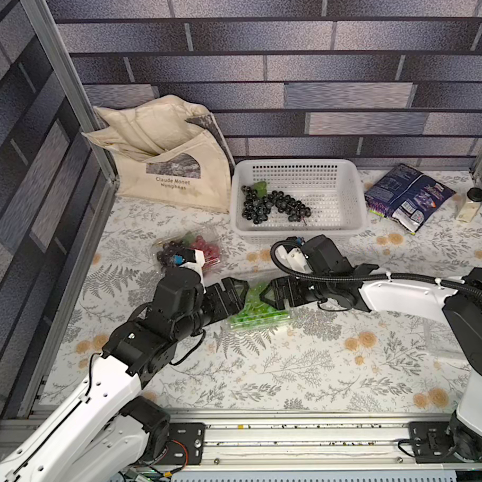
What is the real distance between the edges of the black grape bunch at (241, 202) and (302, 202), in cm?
17.6
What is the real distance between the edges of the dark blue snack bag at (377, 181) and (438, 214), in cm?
19.7
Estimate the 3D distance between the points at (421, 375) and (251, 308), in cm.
40.0
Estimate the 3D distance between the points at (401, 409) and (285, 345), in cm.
27.2
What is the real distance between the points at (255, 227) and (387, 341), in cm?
45.2
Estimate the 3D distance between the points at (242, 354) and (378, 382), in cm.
30.3
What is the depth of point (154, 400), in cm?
81.2
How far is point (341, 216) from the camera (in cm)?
111.5
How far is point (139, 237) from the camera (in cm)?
107.7
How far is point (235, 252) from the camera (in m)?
1.04
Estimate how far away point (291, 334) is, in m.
0.90
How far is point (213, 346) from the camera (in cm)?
88.4
